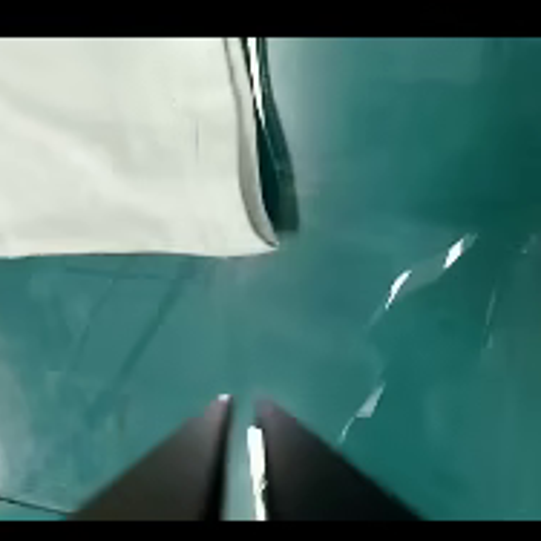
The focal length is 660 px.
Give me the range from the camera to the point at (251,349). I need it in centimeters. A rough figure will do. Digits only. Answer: 25
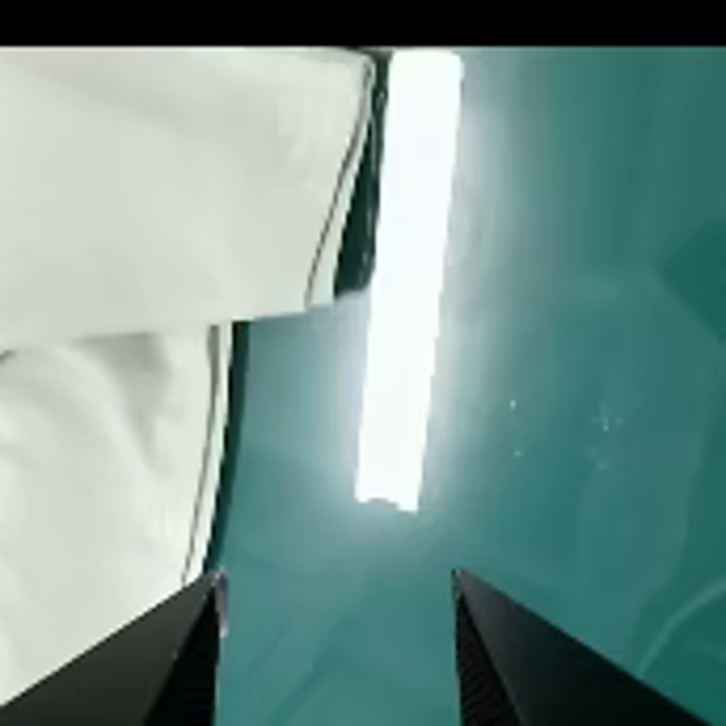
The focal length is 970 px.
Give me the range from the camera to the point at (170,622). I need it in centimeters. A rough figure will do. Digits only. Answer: 14
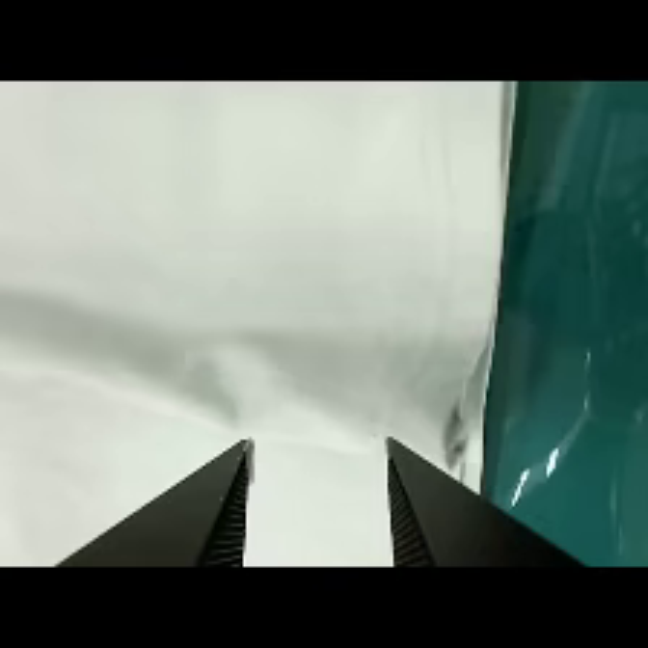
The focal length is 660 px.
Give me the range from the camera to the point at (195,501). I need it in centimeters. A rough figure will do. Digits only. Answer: 13
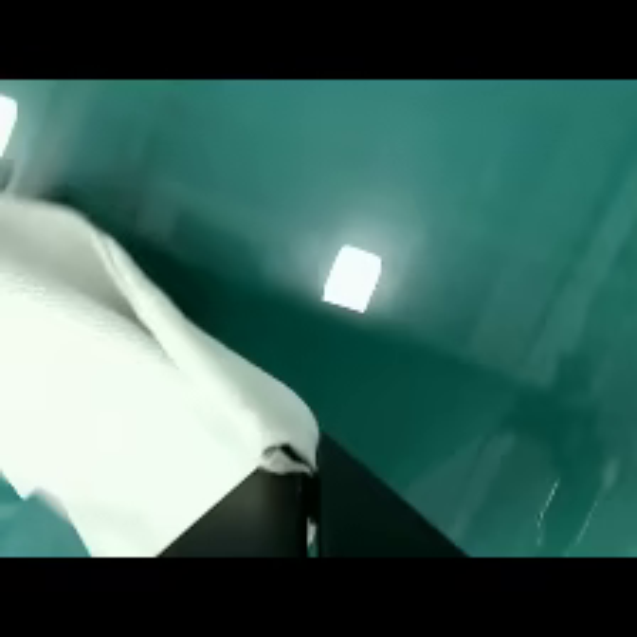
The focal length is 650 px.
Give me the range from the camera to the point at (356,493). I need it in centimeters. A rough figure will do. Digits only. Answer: 13
